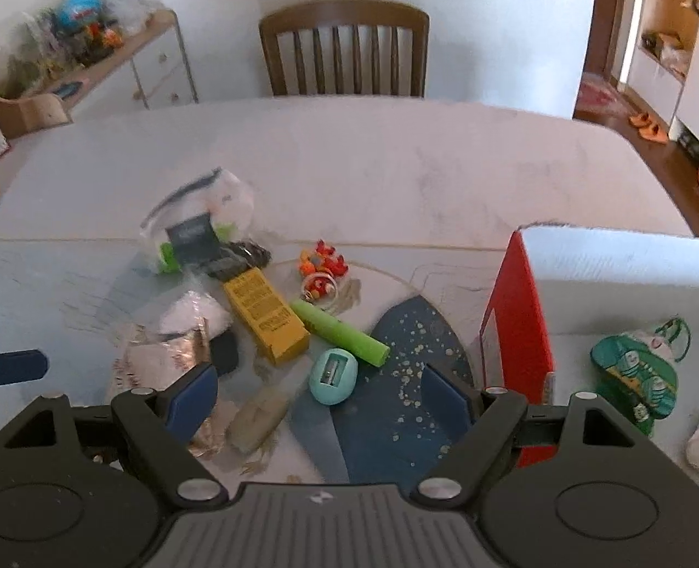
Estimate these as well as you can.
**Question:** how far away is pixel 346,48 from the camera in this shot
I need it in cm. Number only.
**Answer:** 101.1

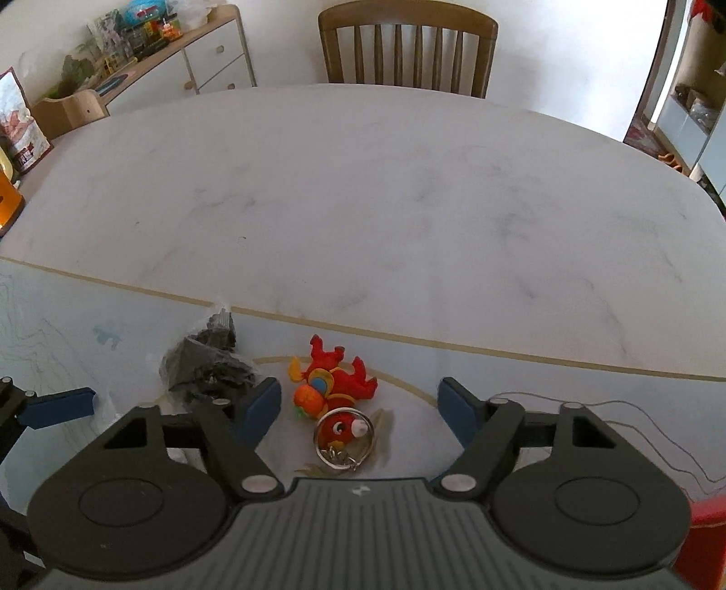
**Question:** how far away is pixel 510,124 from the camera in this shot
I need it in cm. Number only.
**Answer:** 28.2

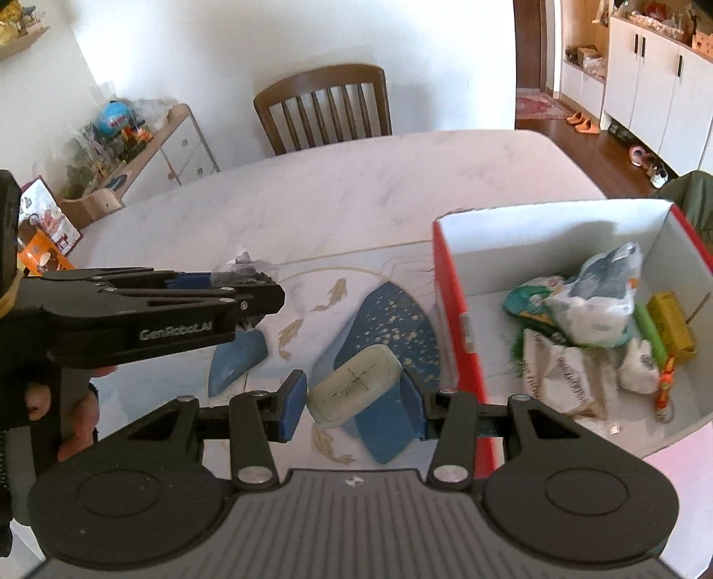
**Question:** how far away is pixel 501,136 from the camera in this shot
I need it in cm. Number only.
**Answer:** 51.4

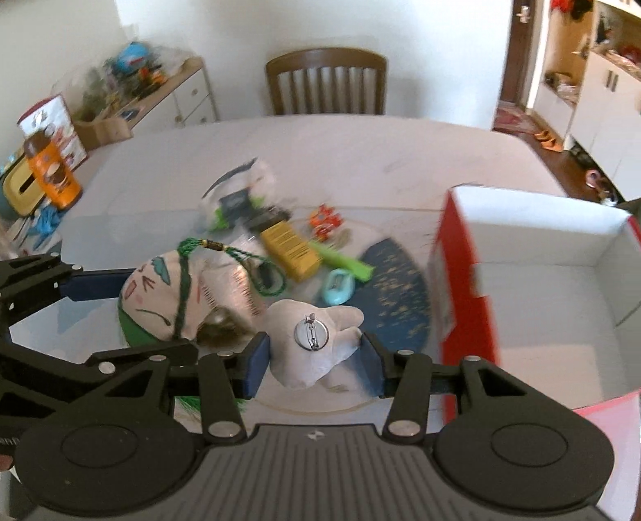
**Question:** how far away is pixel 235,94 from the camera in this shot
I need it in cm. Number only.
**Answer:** 117.9

